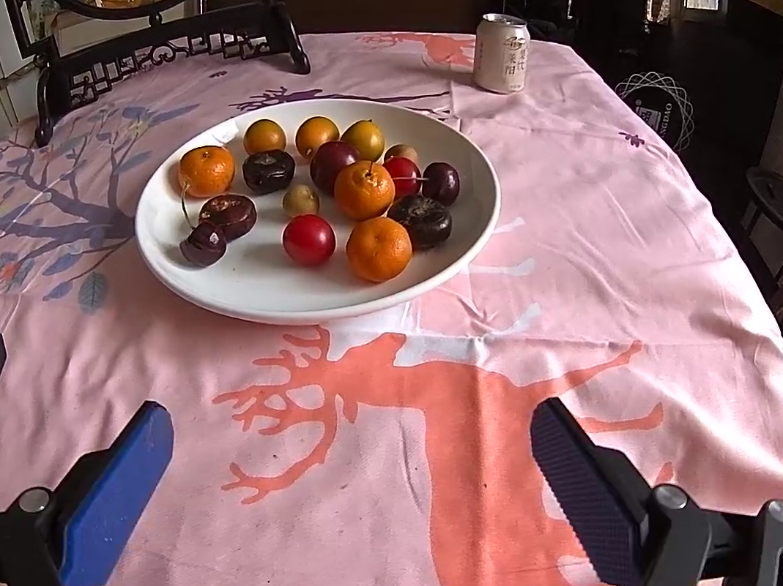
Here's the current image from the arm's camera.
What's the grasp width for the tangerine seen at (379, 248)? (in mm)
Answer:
Something like 38mm.
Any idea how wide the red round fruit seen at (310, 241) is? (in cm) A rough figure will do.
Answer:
About 3cm.
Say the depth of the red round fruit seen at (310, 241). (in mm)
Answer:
It's 268mm away.
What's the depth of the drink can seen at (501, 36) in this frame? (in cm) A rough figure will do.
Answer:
Its depth is about 44cm.
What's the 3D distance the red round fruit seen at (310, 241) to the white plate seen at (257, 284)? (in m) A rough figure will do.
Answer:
My estimate is 0.04m.
